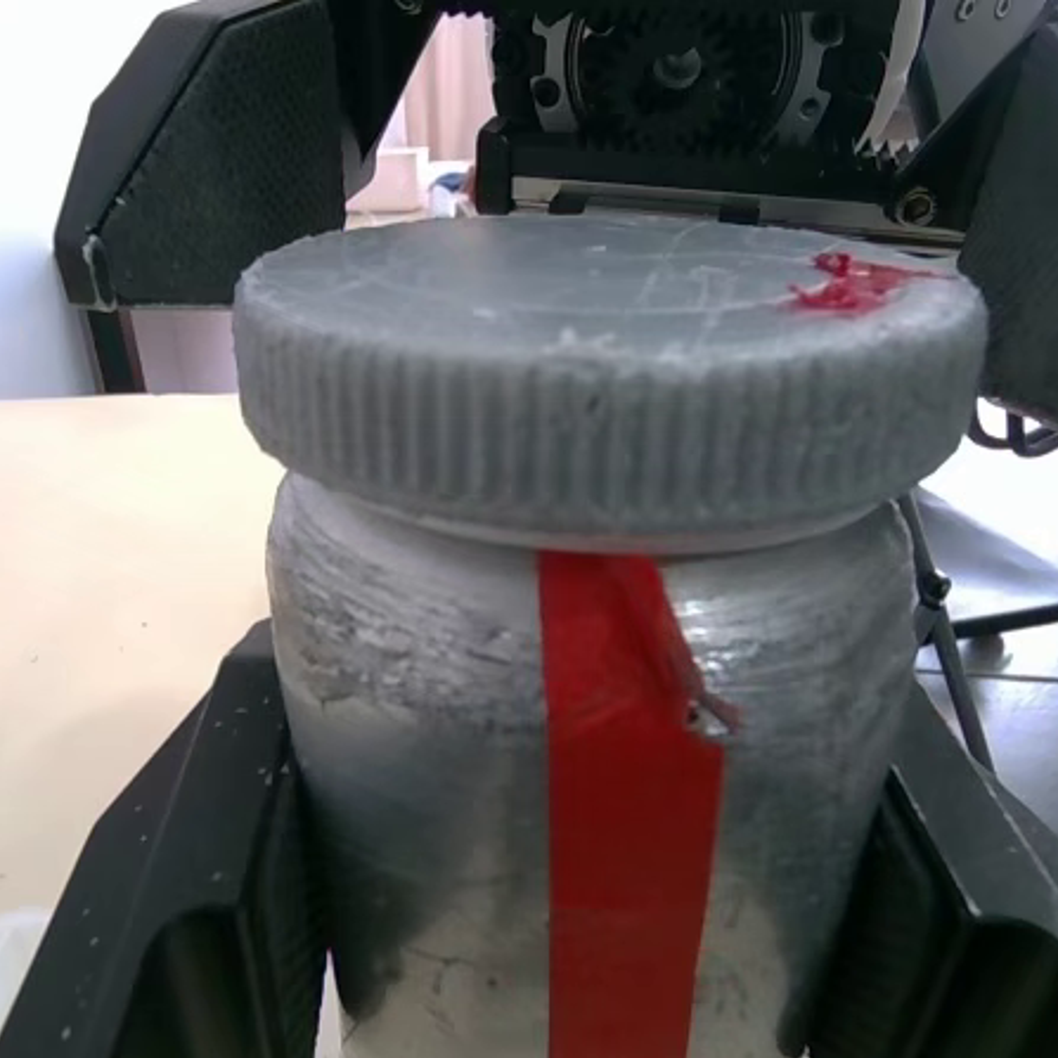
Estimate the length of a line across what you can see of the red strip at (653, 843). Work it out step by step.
Actual size: about 1.0 cm
Edges: (551, 845), (714, 843)
Size in pixels = sqrt((714 - 551)^2 + (845 - 843)^2) = 163 px
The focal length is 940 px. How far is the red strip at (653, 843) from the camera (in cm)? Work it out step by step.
Distance from the camera = focal length * actual size / size in pixels = 940 * 1.0 / 163 = 5.8 cm
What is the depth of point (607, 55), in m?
0.12
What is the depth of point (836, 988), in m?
0.07
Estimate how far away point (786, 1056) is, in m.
0.07
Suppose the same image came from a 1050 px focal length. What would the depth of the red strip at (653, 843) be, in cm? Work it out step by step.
Distance from the camera = focal length * actual size / size in pixels = 1050 * 1.0 / 163 = 6.4 cm
